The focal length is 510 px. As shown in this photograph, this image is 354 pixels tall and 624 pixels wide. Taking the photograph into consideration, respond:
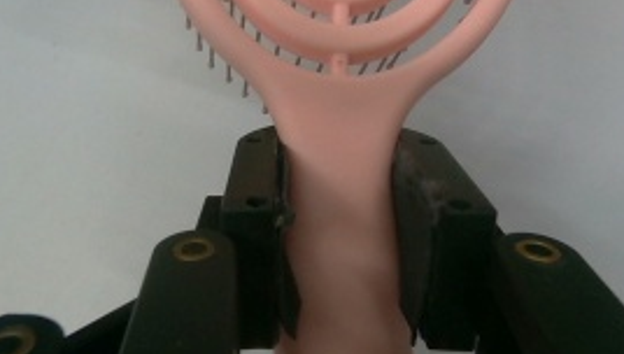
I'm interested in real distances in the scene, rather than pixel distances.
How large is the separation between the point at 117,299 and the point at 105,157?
2.28 inches

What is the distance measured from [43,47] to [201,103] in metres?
0.091

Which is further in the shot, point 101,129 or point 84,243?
point 101,129

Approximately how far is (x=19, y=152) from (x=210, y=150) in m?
0.084

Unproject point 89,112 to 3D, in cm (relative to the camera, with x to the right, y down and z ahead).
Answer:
(-9.4, -2.7, 20.8)

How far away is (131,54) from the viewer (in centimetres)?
21.9

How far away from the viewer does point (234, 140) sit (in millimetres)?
193

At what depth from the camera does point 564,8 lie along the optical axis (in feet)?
0.652

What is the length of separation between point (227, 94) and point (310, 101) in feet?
0.432

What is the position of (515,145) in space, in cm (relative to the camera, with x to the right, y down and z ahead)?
(7.0, -1.1, 17.8)

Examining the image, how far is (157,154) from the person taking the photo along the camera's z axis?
195 mm

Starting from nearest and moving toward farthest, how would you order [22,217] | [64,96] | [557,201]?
[557,201]
[22,217]
[64,96]

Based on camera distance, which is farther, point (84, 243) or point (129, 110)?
point (129, 110)

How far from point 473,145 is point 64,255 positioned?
15.2 cm

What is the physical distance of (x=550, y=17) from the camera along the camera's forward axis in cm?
19.8

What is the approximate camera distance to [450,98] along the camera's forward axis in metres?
0.189

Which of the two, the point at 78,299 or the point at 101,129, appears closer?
the point at 78,299

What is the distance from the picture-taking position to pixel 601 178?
0.555 ft

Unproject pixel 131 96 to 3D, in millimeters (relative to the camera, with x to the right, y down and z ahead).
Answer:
(-77, -34, 209)

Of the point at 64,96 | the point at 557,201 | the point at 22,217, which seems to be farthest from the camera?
the point at 64,96

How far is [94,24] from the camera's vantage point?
0.230 metres

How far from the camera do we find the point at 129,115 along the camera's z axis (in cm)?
20.5

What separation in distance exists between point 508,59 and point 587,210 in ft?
0.206
